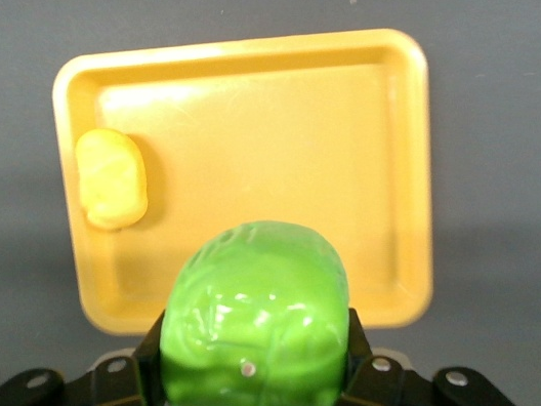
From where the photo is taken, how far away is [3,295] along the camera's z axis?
1.386 feet

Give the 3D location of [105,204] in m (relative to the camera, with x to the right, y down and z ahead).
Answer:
(-0.140, 0.001, 0.336)

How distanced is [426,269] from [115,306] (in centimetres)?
30.1

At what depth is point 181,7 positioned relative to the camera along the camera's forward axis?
0.36 m

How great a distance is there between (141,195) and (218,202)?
73mm

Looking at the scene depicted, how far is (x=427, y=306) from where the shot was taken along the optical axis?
0.39m

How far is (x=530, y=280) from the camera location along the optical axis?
0.38m

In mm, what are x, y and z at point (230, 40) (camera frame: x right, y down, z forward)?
(-38, -151, 364)

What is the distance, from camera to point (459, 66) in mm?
351

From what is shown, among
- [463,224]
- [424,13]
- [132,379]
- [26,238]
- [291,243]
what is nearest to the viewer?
[132,379]

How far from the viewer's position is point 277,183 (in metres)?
0.38

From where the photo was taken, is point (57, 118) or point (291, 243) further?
point (57, 118)

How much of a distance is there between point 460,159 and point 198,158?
0.811 feet

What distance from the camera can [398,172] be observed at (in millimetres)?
363

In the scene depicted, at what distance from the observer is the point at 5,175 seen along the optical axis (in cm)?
40.1

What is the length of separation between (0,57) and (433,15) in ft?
1.35

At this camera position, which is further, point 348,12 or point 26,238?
point 26,238

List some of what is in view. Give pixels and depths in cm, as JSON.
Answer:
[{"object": "small round bright green apple", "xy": [254, 327], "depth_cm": 12.2}]
